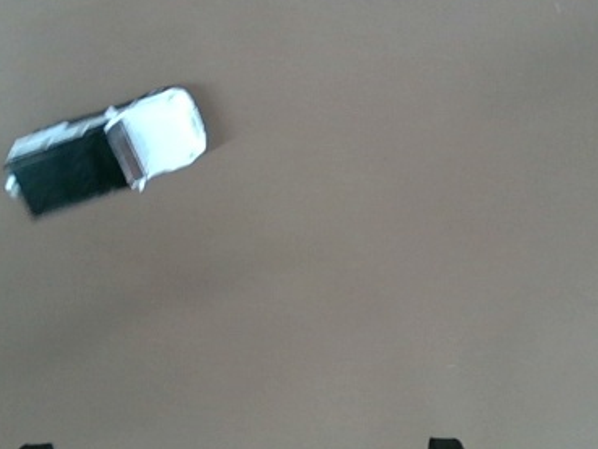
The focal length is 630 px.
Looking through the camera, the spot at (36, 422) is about 53 cm away.
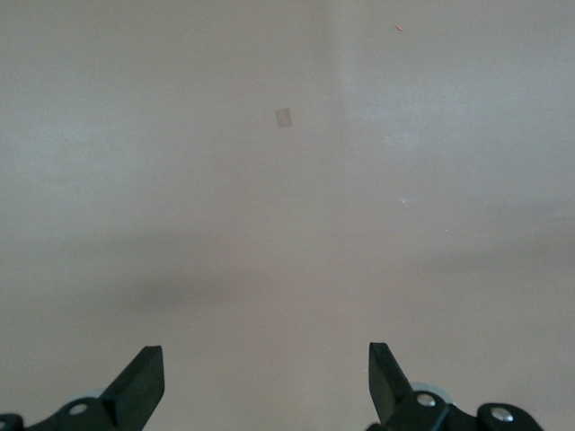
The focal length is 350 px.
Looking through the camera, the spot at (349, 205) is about 59 cm away.
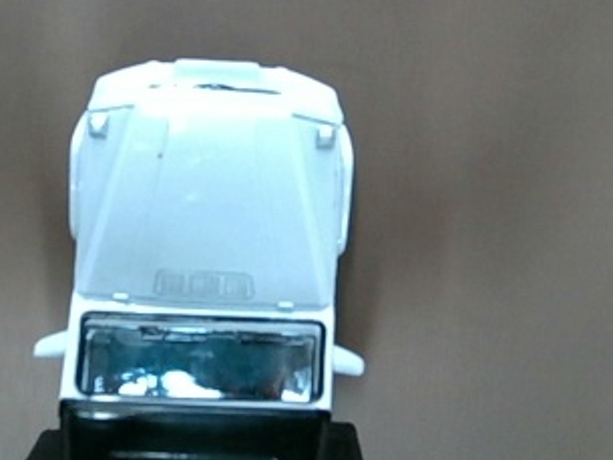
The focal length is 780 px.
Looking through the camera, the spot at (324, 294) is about 13 cm away.
